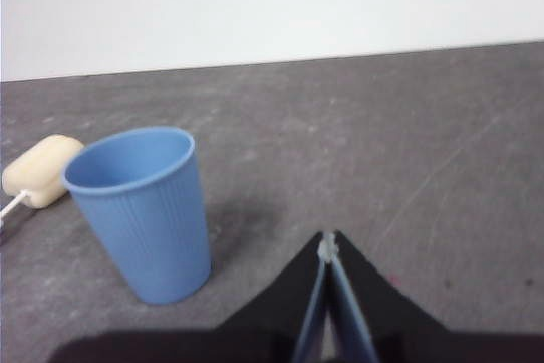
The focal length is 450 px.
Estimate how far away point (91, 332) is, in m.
0.303
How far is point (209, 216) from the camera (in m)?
0.404
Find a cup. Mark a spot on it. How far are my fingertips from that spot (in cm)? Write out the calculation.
Where the fingertips would meet: at (328, 242), depth ~ 13.4 cm
Cup: at (141, 211), depth ~ 25.9 cm
Forward = object depth - fingertip depth = 25.9 - 13.4 = 12.5 cm
Right of the fingertips ~ -10.7 cm
Down from the fingertips ~ 0.6 cm
Total distance = sqrt(forward**2 + right**2 + down**2) = sqrt(12.5**2 + (-10.7)**2 + 0.6**2) = 16.5 cm
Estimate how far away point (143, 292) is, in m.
0.307
